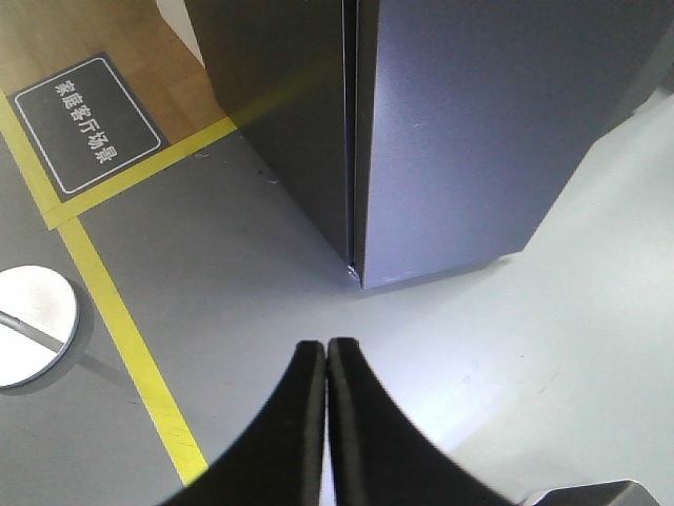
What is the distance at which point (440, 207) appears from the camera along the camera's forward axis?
0.864 m

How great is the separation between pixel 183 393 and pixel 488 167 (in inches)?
29.10

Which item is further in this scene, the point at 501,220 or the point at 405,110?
the point at 501,220

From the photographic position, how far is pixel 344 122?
0.710 meters

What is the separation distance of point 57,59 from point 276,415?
169.1 centimetres

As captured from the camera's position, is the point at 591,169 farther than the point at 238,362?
Yes

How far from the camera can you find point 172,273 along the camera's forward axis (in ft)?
3.886

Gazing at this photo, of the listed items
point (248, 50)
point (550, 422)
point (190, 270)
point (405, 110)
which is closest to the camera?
point (405, 110)

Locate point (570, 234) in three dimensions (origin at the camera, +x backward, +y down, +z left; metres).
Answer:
(-1.183, 0.000, -0.563)

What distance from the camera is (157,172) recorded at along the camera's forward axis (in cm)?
130.8

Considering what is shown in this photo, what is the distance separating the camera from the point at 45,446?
40.69 inches

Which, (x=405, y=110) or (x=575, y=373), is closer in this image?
(x=405, y=110)

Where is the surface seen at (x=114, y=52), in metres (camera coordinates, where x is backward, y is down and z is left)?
(-1.499, -0.525, 0.600)

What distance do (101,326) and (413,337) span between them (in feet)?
2.210

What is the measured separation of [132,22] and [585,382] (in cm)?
151.3

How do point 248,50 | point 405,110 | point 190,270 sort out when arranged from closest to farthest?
point 405,110, point 248,50, point 190,270

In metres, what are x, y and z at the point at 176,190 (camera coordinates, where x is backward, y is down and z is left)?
(-1.281, -0.108, 0.361)

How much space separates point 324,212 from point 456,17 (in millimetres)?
570

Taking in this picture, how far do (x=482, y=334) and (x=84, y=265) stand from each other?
0.903 meters

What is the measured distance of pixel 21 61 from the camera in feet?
4.953

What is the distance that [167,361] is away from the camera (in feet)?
3.598

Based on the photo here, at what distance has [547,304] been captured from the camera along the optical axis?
1112mm

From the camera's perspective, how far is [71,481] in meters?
1.004
